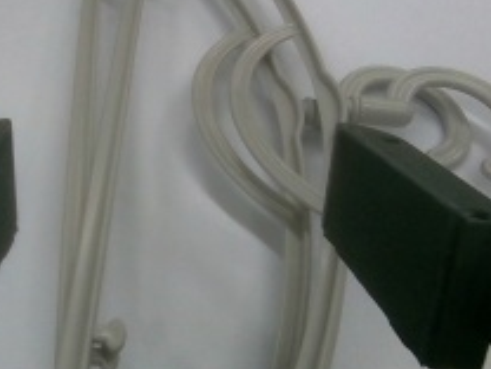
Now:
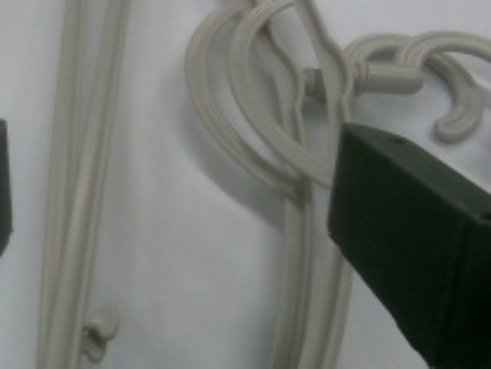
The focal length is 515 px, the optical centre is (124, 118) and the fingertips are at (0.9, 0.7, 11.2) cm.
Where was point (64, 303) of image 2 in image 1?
[75, 317]
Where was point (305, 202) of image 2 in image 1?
[303, 231]
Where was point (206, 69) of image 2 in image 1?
[211, 96]
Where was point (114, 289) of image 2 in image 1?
[122, 306]
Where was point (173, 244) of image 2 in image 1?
[178, 264]
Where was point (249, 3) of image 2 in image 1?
[252, 34]
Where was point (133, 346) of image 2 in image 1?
[140, 360]
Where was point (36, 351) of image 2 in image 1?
[49, 363]
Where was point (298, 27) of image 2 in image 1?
[297, 58]
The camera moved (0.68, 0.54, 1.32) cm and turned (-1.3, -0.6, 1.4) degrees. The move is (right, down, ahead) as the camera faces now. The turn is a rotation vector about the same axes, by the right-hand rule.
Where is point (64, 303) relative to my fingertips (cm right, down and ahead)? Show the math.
Same point in image 1: (75, 317)
Lens distortion: small
Without the rotation = (75, 317) rotated by (1.3, 0.6, -1.4) degrees = (86, 305)
Parallax in x = 86 − 64 = 22 px
Pixels from centre = 86 − 124 = -38 px
Depth = (focal length × move right − pixels from centre × move ahead) / parallax = (515 × 0.68 − (-38) × 1.32) / 22 = (350.2 − (-50.16)) / 22 = 400.36 / 22 = 18.2 cm
Right of the camera = (x − centre x) × depth / focal length = (64 − 124) × 18.2 / 515 = -2.1 cm
Down from the camera = (y − centre y) × depth / focal length = (303 − 118) × 18.2 / 515 = 6.5 cm
Offset = (right, down, depth) − fingertips = (-2.1, 6.5, 18.2) − (0.9, 0.7, 11.2) = (-3.0, 5.8, 7.0) cm
Between the fingers? no
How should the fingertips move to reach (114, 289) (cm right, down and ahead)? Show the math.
Same point in image 1: (122, 306)
Lens distortion: small
Without the rotation = (122, 306) rotated by (1.3, 0.6, -1.4) degrees = (132, 293)
Parallax in x = 132 − 114 = 18 px
Pixels from centre = 132 − 124 = 8 px
Depth = (focal length × move right − pixels from centre × move ahead) / parallax = (515 × 0.68 − 8 × 1.32) / 18 = (350.2 − 10.56) / 18 = 339.64 / 18 = 18.9 cm
Right of the camera = (x − centre x) × depth / focal length = (114 − 124) × 18.9 / 515 = -0.4 cm
Down from the camera = (y − centre y) × depth / focal length = (289 − 118) × 18.9 / 515 = 6.3 cm
Offset = (right, down, depth) − fingertips = (-0.4, 6.3, 18.9) − (0.9, 0.7, 11.2) = (-1.3, 5.6, 7.7) cm
Between the fingers? no
